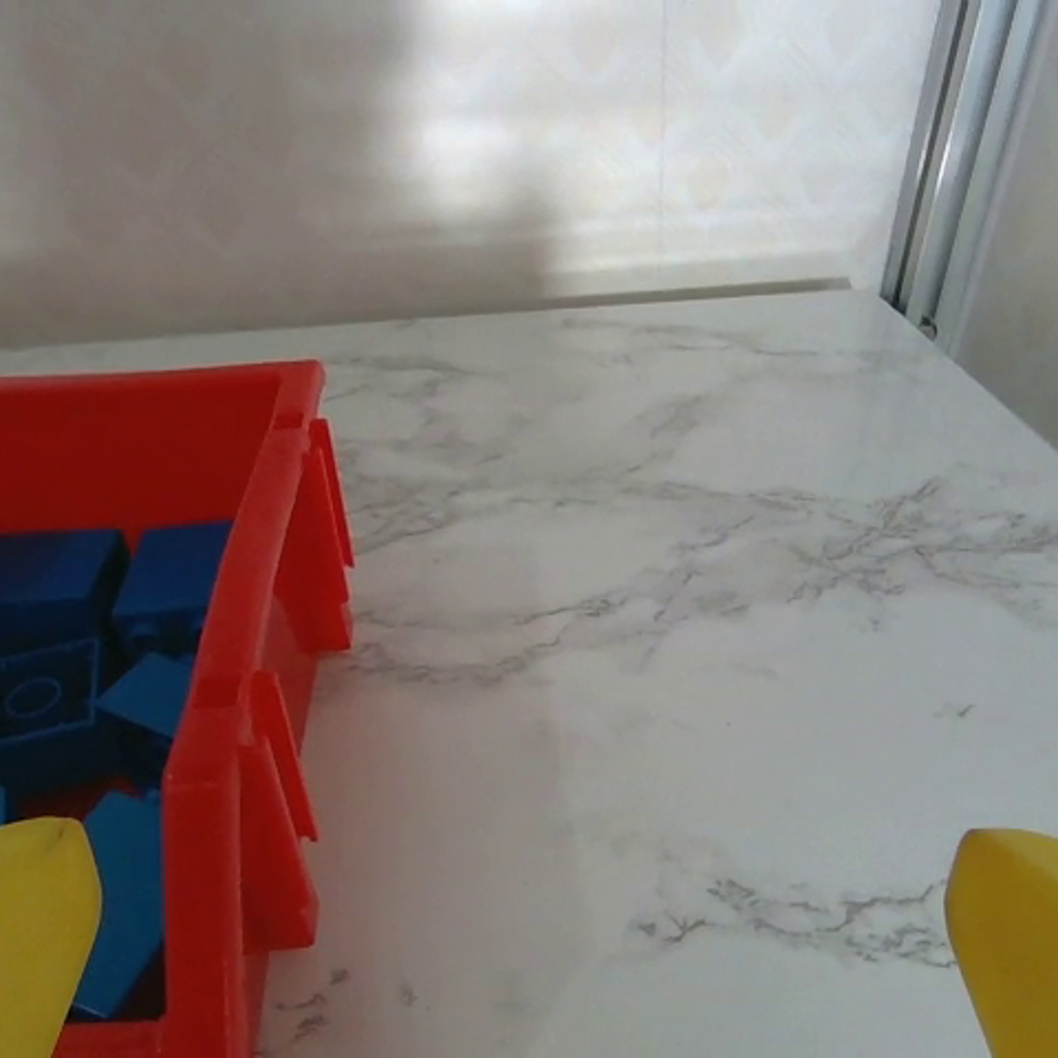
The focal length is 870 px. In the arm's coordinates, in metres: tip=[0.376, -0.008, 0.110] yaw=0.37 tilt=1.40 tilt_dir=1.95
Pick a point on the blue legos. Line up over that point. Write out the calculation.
Blue legos: pixel (23, 662)
Spot straight below the gripper: below the picture
Error right in the picture ~ -0.132 m
Error up in the picture ~ 0.106 m
Picture right, in the arm's axes = (cos(yaw), sin(yaw)) = (cos(0.37), sin(0.37)) = (0.932, 0.362)
Picture up, in the arm's axes = (-sin(yaw), cos(yaw)) = (-0.362, 0.932)
Move = error right * picture right + error up * picture up = -0.132 * (0.932, 0.362) + 0.106 * (-0.362, 0.932) = (-0.161, 0.051) m
Target = tip + move = (0.376, -0.008) + (-0.161, 0.051) = (0.215, 0.043) m
Length of the move = sqrt((-0.161)**2 + 0.051**2) = 0.169 m
Lined up to begin with (within 0.02 m)? 0.169 >= 0.02, so no
